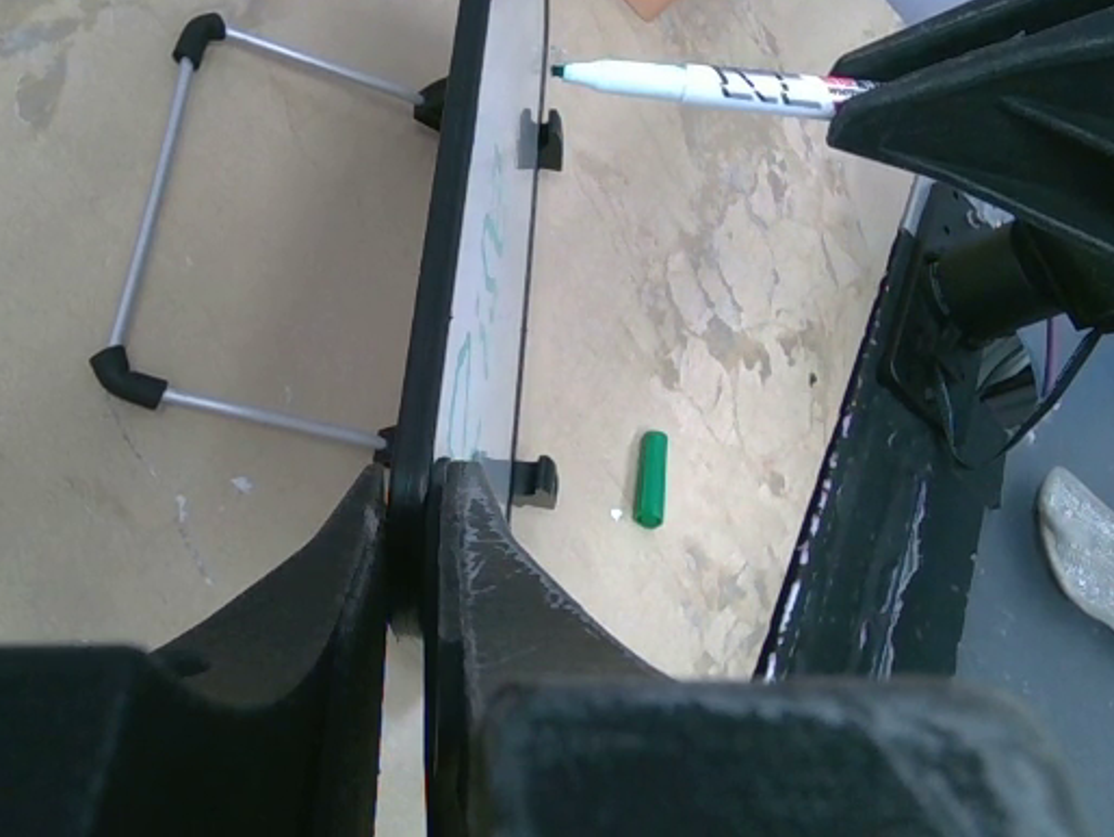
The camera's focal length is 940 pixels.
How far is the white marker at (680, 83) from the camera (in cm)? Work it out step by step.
True span ≈ 7.0 cm
Edges: (553, 70), (844, 100)
Span in pixels = √((844 − 553)² + (100 − 70)²) = 293 px
Depth = focal length × true span ÷ span in pixels = 940 × 7.0 ÷ 293 = 22.5 cm
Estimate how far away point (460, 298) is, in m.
0.154
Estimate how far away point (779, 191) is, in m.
0.546
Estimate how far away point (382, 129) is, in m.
0.397
